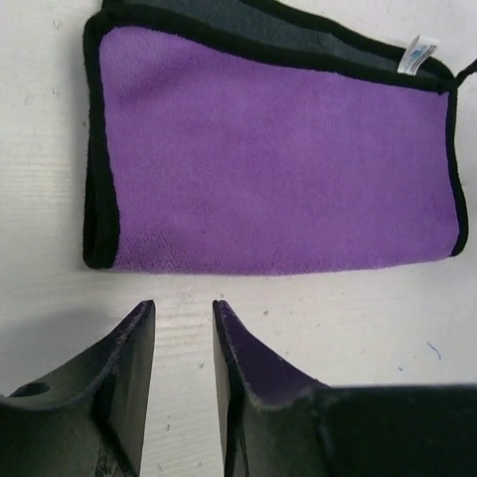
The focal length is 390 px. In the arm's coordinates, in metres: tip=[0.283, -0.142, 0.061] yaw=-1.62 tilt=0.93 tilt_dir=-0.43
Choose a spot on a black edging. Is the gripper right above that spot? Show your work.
Black edging: at (101, 206)
Going straight down, the gripper lands at: (142, 289)
Error right in the image ≈ -0.024 m
Error up in the image ≈ 0.040 m
Image right, in the arm's axes = (cos(yaw), sin(yaw)) = (cos(-1.62), sin(-1.62)) = (-0.049, -0.999)
Image up, in the arm's axes = (-sin(yaw), cos(yaw)) = (0.999, -0.049)
Move = error right × image right + error up × image up = -0.024 × (-0.049, -0.999) + 0.040 × (0.999, -0.049) = (0.041, 0.022) m
New position = tip + move = (0.283, -0.142) + (0.041, 0.022) = (0.324, -0.120) m
Length of the move = √(0.041² + 0.022²) = 0.047 m
Lined up (within 0.02 m)? 0.047 ≥ 0.02, so no
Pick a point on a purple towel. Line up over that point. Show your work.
Purple towel: at (246, 158)
Going straight down, the gripper lands at: (142, 289)
Error right in the image ≈ 0.061 m
Error up in the image ≈ 0.071 m
Image right, in the arm's axes = (cos(yaw), sin(yaw)) = (cos(-1.62), sin(-1.62)) = (-0.049, -0.999)
Image up, in the arm's axes = (-sin(yaw), cos(yaw)) = (0.999, -0.049)
Move = error right × image right + error up × image up = 0.061 × (-0.049, -0.999) + 0.071 × (0.999, -0.049) = (0.068, -0.064) m
New position = tip + move = (0.283, -0.142) + (0.068, -0.064) = (0.351, -0.206) m
Length of the move = √(0.068² + (-0.064)²) = 0.093 m
Already lined up (within 0.02 m)? 0.093 ≥ 0.02, so no
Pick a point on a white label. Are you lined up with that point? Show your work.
White label: at (423, 47)
Going straight down, the gripper lands at: (142, 289)
Error right in the image ≈ 0.208 m
Error up in the image ≈ 0.166 m
Image right, in the arm's axes = (cos(yaw), sin(yaw)) = (cos(-1.62), sin(-1.62)) = (-0.049, -0.999)
Image up, in the arm's axes = (-sin(yaw), cos(yaw)) = (0.999, -0.049)
Move = error right × image right + error up × image up = 0.208 × (-0.049, -0.999) + 0.166 × (0.999, -0.049) = (0.156, -0.216) m
New position = tip + move = (0.283, -0.142) + (0.156, -0.216) = (0.439, -0.358) m
Length of the move = √(0.156² + (-0.216)²) = 0.266 m
Lined up (within 0.02 m)? 0.266 ≥ 0.02, so no
